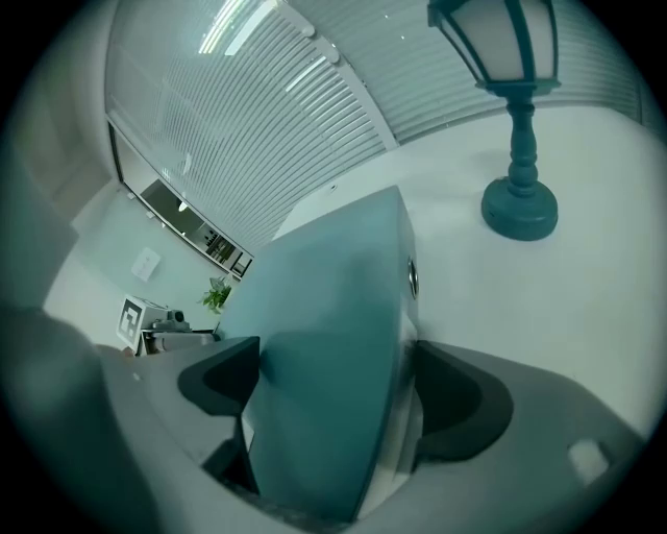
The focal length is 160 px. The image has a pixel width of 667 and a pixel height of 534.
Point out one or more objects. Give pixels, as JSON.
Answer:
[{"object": "folder", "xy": [334, 313]}]

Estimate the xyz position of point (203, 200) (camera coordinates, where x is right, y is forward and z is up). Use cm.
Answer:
(-76.1, 72.1, 37.1)

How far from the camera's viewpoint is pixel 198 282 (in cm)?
132.1

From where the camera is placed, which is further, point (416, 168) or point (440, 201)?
point (416, 168)

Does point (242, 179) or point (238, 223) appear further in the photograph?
point (238, 223)

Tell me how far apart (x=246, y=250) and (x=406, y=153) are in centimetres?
110.1

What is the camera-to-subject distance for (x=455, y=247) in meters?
0.123

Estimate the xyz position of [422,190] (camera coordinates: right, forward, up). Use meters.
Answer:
(0.125, 0.196, 0.106)

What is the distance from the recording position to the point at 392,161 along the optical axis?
312 millimetres

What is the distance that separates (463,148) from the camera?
191 millimetres

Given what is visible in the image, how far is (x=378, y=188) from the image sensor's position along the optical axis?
10.73 inches

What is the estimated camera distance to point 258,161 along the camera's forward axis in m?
0.492

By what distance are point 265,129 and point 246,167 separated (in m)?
0.186

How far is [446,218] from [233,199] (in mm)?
866

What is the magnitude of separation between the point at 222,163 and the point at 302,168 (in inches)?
14.97

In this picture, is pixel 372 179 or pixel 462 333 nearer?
pixel 462 333

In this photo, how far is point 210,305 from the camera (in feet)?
0.828

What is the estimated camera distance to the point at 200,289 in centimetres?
132.0
